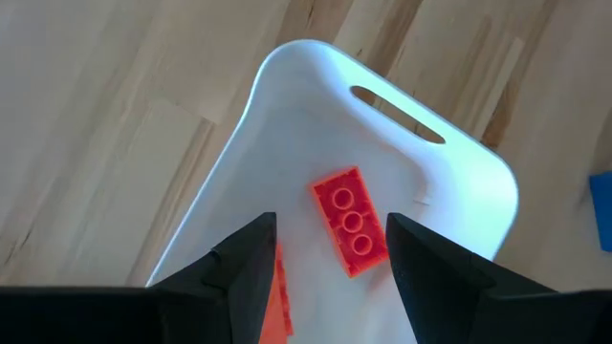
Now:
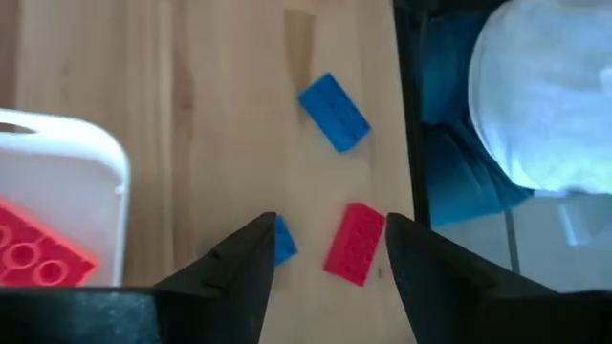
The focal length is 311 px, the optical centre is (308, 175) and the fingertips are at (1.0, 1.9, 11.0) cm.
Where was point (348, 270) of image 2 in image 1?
out of view
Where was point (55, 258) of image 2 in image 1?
[368, 235]
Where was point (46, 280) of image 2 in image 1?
[356, 248]
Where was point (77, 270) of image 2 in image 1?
[376, 251]
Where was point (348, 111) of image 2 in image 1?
out of view
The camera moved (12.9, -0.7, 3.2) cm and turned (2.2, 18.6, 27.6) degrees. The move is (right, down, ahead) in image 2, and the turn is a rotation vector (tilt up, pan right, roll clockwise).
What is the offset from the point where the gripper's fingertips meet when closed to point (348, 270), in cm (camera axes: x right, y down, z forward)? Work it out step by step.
Same point in image 1: out of view, so can't triangulate
Estimated depth ~ 26.2 cm
Right of the camera = (x - centre x) * depth / focal length = (348 - 308) * 26.2 / 311 = 3.4 cm
Down from the camera = (y - centre y) * depth / focal length = (270 - 175) * 26.2 / 311 = 8.0 cm
From the fingertips = (right, down, depth) - fingertips = (3.4, 8.0, 26.2) - (1.0, 1.9, 11.0) = (2.4, 6.1, 15.2) cm
Is that point where the fingertips would close? no
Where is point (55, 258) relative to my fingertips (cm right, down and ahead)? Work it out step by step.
Same point in image 1: (368, 235)
Lens distortion: small
Without the rotation = (368, 235) rotated by (-2.2, -18.6, -27.6) degrees = (294, 235)
Parallax in x = 294 - 55 = 239 px
Pixels from centre = 294 - 308 = -14 px
Depth = (focal length * move right - pixels from centre * move ahead) / parallax = (311 * 12.9 - (-14) * 3.2) / 239 = (4011.9 - (-44.8)) / 239 = 4056.7 / 239 = 17.0 cm
Right of the camera ~ -14.0 cm
Down from the camera ~ 4.6 cm
From the fingertips = (right, down, depth) - fingertips = (-14.0, 4.6, 17.0) - (1.0, 1.9, 11.0) = (-15.0, 2.7, 6.0) cm
Is that point where the fingertips would close? no
